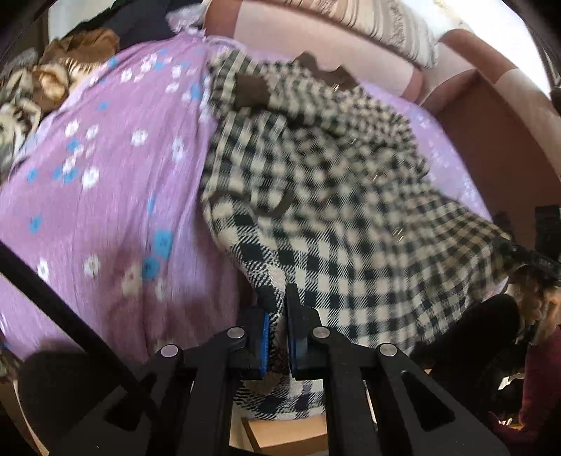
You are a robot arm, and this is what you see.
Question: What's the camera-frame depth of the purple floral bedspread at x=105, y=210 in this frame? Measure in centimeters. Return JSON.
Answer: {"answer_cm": 16.8}

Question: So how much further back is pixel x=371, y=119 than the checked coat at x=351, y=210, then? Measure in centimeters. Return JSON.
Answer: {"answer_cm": 12.6}

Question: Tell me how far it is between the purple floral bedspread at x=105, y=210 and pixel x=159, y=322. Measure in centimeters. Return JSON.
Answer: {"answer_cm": 12.6}

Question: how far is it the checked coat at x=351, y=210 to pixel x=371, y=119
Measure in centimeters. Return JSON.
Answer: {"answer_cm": 26.5}

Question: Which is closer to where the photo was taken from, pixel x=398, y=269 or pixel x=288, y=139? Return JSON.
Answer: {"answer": "pixel x=398, y=269"}

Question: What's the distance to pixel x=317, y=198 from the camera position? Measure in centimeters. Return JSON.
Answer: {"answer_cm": 24.2}

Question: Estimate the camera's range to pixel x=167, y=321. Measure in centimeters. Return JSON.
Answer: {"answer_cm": 15.8}

